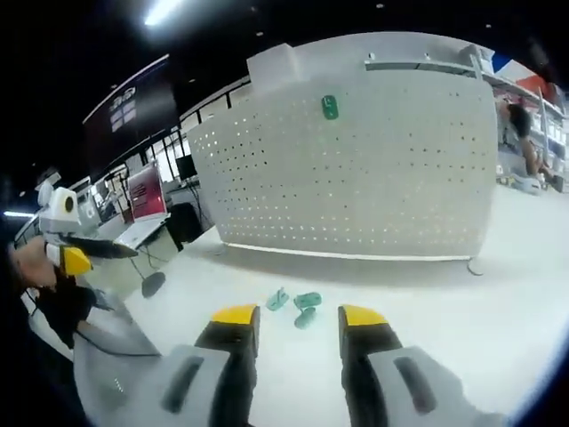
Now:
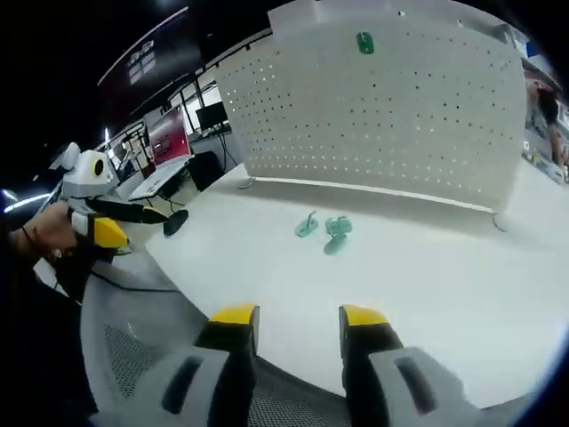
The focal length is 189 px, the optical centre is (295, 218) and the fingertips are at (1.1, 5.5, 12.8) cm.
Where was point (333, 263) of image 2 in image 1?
[306, 337]
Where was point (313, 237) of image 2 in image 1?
[284, 311]
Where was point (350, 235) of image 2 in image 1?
[320, 308]
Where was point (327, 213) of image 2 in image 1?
[297, 287]
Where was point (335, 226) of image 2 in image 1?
[304, 299]
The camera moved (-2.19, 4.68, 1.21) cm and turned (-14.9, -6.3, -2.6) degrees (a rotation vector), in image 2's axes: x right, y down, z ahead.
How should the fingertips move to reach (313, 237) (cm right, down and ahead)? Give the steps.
Same point in image 1: (284, 311)
Lens distortion: too large to triangulate
Depth by eye ≈ 32.8 cm
Right of the camera = (x - centre x) * depth / focal length = (313 - 295) * 32.8 / 189 = 3.1 cm
Down from the camera = (y - centre y) * depth / focal length = (237 - 218) * 32.8 / 189 = 3.3 cm
From the fingertips = (right, down, depth) - fingertips = (3.1, 3.3, 32.8) - (1.1, 5.5, 12.8) = (2.0, -2.2, 20.0) cm
Between the fingers? no
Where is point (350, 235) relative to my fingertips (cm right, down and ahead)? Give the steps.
Same point in image 1: (320, 308)
Lens distortion: too large to triangulate
Depth by eye ≈ 31.2 cm
Right of the camera ≈ 9.4 cm
Down from the camera ≈ 2.9 cm
From the fingertips = (right, down, depth) - fingertips = (9.4, 2.9, 31.2) - (1.1, 5.5, 12.8) = (8.3, -2.6, 18.4) cm
Between the fingers? no
